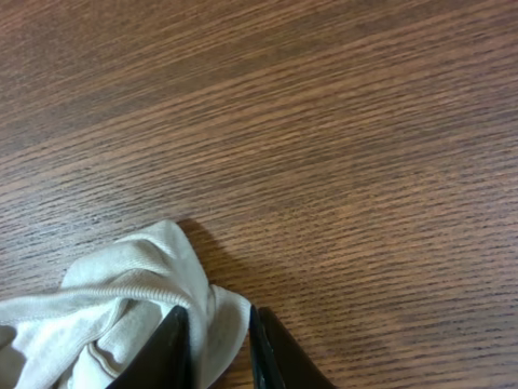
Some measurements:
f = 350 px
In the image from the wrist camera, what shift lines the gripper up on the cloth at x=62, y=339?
58 mm left / 26 mm down
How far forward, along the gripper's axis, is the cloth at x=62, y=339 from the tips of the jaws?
17 mm
